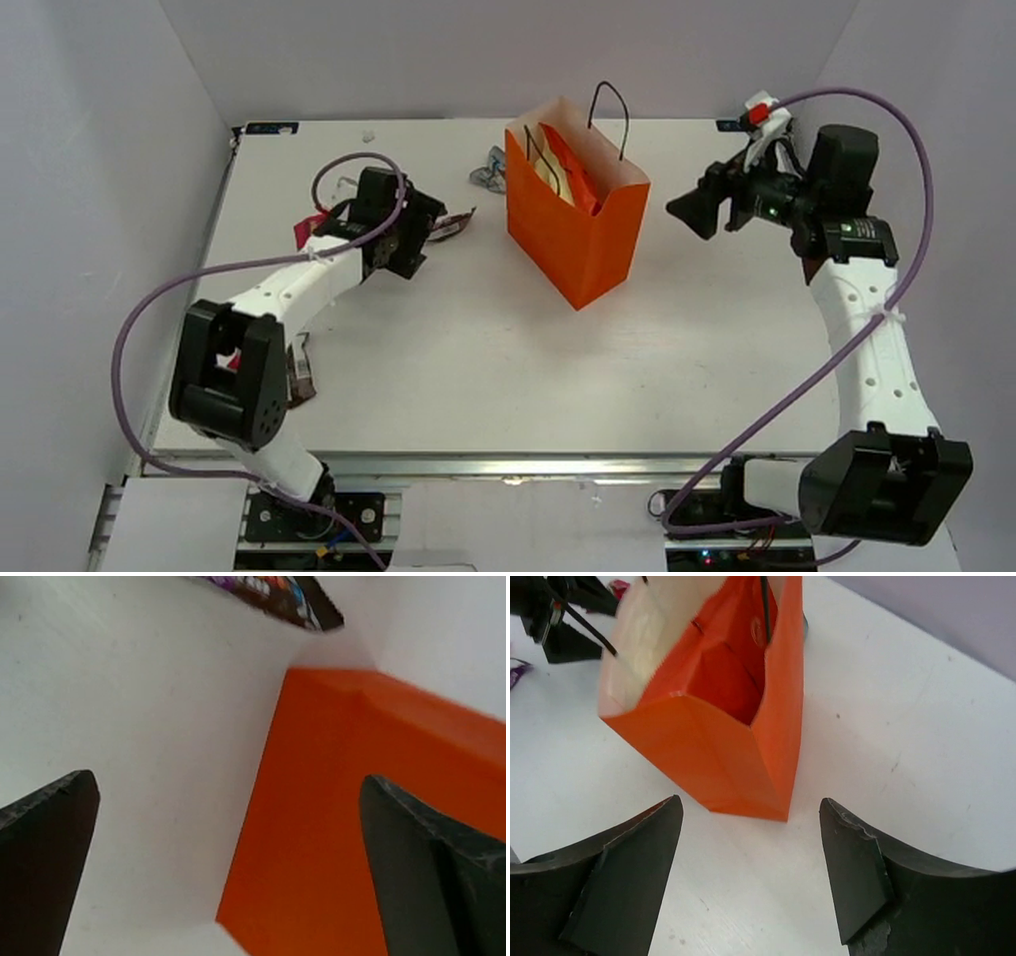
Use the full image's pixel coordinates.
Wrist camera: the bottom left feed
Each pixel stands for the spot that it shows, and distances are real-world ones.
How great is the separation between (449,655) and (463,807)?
0.883 ft

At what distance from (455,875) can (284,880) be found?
10.25 inches

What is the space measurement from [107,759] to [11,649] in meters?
0.08

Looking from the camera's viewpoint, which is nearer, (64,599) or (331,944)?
(64,599)

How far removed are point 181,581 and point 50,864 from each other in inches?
6.43

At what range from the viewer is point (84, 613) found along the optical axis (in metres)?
0.21

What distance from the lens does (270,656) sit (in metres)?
0.30

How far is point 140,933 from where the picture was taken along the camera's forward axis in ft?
1.12

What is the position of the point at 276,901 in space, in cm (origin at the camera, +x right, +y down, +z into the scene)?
(1.6, 9.1, 34.4)

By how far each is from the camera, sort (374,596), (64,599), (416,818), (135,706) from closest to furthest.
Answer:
(416,818), (64,599), (135,706), (374,596)

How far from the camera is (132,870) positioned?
308 millimetres

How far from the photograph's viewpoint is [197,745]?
29.5 centimetres

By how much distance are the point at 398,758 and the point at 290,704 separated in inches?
3.19

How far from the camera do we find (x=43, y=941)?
0.383 ft

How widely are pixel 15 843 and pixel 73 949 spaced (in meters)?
0.23

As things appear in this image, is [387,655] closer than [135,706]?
No

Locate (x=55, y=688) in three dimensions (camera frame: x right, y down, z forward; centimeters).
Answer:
(-8.8, -3.5, 21.8)

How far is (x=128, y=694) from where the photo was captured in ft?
0.81

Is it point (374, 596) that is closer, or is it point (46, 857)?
point (46, 857)

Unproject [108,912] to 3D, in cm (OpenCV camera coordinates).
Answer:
(-8.8, 8.9, 31.0)

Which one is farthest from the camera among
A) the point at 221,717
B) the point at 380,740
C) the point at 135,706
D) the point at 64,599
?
the point at 221,717

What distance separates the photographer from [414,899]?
105 mm

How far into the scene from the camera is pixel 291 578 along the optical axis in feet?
0.76
